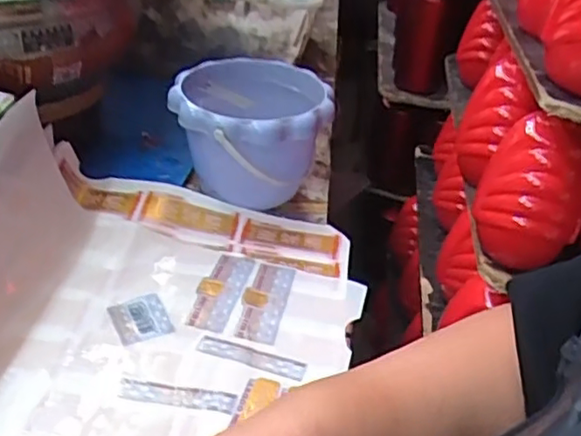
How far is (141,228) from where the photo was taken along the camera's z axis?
23.58 inches

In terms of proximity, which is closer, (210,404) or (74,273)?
(210,404)

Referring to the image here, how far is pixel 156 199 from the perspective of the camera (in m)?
0.624

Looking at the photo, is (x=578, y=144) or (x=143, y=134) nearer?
(x=578, y=144)

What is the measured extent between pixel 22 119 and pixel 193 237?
0.188 m

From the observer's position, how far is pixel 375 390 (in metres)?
0.306

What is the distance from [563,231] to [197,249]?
0.327 m

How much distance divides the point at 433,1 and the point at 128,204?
923mm

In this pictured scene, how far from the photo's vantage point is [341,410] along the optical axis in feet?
0.934

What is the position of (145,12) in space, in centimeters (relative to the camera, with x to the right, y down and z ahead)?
(-19.3, -27.3, 83.5)

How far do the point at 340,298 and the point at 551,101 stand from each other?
0.228 metres

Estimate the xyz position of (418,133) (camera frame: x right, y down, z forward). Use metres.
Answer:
(0.276, -0.182, 1.378)

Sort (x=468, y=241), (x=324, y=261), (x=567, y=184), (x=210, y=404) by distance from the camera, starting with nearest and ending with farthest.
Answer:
(x=210, y=404) → (x=567, y=184) → (x=324, y=261) → (x=468, y=241)

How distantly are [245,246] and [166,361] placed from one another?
0.158 meters

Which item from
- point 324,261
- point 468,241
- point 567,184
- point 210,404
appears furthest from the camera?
point 468,241

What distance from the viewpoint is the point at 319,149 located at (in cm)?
79.4

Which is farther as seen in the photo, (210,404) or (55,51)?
(55,51)

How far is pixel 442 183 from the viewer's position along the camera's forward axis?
976mm

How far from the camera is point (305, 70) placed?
0.685m

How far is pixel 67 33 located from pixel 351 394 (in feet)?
1.343

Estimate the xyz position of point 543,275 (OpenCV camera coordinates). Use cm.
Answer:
(14.4, 3.3, 36.6)

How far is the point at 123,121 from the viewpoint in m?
0.750

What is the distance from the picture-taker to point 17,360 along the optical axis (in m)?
0.456
